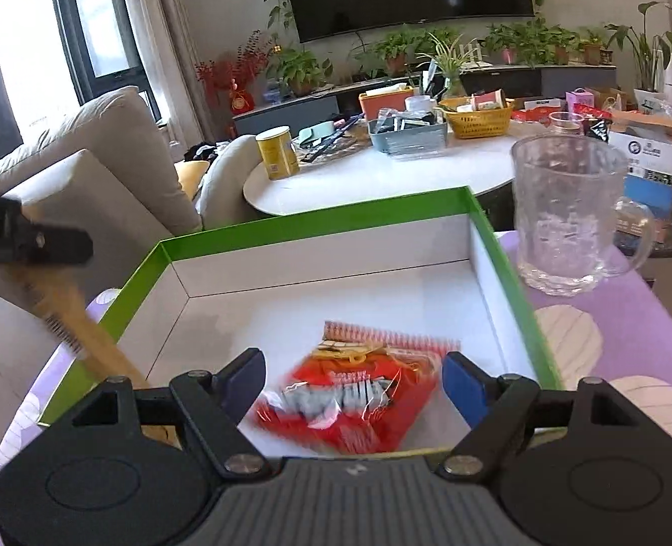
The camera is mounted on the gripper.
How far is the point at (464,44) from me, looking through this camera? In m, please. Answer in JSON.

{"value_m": 2.01}

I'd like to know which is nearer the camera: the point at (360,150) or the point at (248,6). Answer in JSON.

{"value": "point at (360,150)"}

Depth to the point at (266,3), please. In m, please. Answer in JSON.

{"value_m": 1.90}

